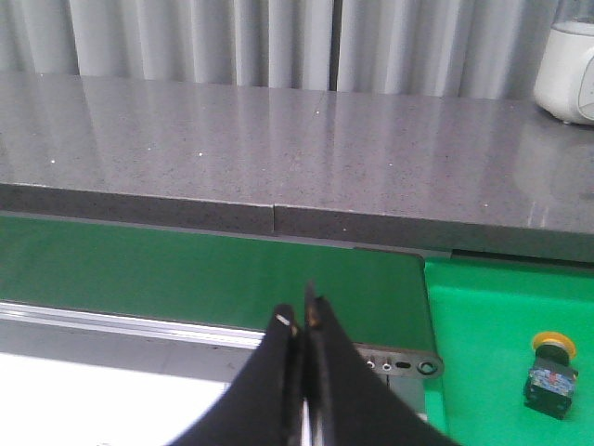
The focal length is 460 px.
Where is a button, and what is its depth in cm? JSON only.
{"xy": [551, 373], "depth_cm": 42.2}
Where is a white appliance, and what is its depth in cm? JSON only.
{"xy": [568, 74], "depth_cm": 85.9}
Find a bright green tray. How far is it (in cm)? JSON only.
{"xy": [484, 354], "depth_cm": 48.7}
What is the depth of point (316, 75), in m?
1.122
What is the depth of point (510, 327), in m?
0.524
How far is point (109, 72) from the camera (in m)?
1.215
